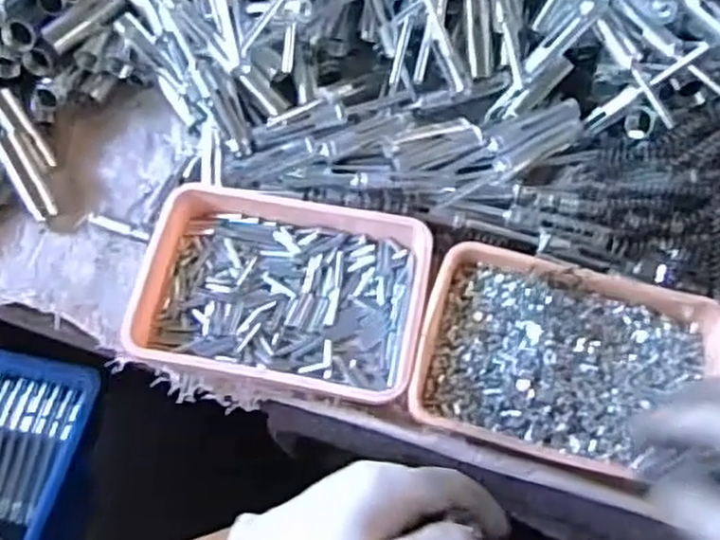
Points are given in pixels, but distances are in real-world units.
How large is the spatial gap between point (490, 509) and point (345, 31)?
417mm

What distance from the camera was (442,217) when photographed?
1.861ft

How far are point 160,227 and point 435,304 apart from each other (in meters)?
0.208

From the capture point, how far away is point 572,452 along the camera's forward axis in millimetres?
486

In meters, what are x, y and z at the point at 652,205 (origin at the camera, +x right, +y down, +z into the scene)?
(0.222, -0.049, 0.561)

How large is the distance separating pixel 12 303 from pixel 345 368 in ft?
0.831

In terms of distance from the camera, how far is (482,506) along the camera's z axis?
1.236 feet

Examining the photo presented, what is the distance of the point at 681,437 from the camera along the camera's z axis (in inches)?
13.43

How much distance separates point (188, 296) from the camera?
540 millimetres

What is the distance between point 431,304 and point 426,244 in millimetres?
45

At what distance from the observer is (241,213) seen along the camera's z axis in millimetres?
567

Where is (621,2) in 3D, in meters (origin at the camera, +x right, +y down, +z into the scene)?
(0.198, -0.203, 0.561)

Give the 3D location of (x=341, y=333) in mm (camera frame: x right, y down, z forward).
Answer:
(-13, 46, 538)

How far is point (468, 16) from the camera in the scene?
23.36 inches

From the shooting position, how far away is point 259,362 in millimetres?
521

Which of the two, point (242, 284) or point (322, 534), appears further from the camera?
point (242, 284)

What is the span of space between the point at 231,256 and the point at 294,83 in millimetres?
170

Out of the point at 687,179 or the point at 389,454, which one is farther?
the point at 687,179

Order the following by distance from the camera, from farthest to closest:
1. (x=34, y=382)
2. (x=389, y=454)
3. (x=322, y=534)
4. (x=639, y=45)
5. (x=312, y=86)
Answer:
1. (x=34, y=382)
2. (x=312, y=86)
3. (x=639, y=45)
4. (x=389, y=454)
5. (x=322, y=534)

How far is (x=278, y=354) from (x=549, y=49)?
31.3 centimetres

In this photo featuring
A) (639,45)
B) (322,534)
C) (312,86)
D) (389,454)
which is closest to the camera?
(322,534)

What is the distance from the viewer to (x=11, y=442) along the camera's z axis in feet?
2.425

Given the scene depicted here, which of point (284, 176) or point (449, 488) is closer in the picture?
point (449, 488)
